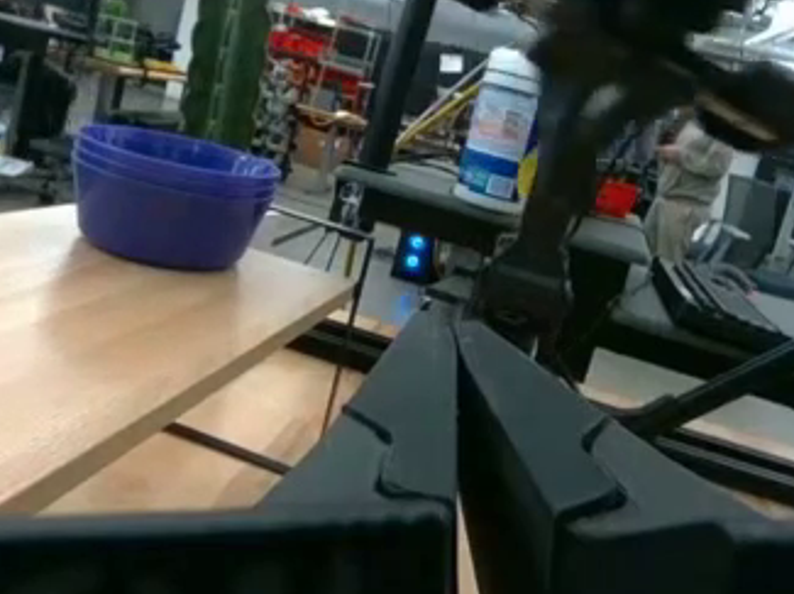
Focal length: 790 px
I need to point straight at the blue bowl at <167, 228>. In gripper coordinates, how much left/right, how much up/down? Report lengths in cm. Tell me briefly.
You'd move 13.2 cm left and 9.9 cm down.
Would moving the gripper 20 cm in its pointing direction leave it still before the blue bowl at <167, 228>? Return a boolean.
true
